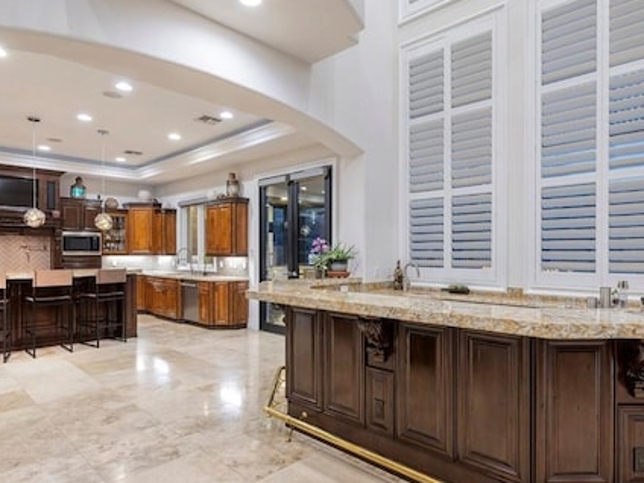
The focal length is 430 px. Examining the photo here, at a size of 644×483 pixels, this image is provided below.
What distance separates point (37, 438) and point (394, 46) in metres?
5.26

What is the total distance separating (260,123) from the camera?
6094 millimetres

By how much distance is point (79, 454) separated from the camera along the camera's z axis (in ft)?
9.35

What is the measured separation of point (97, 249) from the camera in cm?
895

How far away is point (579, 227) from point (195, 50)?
11.7ft

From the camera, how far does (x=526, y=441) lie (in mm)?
2044

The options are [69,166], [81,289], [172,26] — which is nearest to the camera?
[172,26]

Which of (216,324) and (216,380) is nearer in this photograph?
(216,380)

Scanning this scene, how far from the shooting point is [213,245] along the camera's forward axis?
7840mm

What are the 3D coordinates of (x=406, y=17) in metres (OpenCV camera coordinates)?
(0.98, -2.60, 5.11)

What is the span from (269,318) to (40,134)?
461 cm

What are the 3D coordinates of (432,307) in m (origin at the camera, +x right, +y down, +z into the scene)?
(0.61, 0.37, 2.37)

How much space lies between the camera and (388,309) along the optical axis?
2390 mm

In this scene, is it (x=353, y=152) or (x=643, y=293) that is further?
(x=353, y=152)

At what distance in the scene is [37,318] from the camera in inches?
236

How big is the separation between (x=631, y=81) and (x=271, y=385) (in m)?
4.31

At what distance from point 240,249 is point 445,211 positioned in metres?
3.94

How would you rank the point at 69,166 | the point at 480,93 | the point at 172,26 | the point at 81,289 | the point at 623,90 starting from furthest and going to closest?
the point at 69,166, the point at 81,289, the point at 480,93, the point at 623,90, the point at 172,26

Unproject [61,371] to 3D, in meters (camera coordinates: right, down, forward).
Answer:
(-3.03, 1.52, 4.88)

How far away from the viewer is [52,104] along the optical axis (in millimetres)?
5414

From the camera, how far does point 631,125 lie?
3.68 m

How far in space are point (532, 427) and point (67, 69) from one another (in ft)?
16.6

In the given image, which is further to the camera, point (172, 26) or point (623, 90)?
point (623, 90)
